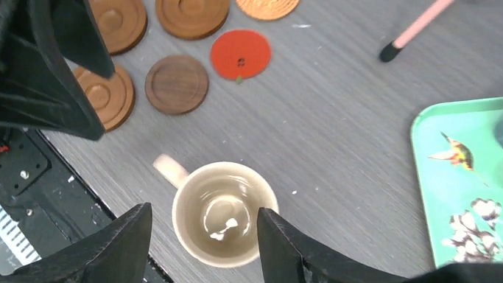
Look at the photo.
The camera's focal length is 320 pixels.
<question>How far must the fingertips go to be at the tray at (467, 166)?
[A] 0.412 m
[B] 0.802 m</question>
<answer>A</answer>
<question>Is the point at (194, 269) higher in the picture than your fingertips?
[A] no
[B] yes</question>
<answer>A</answer>
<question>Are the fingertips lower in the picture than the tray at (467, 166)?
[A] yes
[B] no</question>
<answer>A</answer>
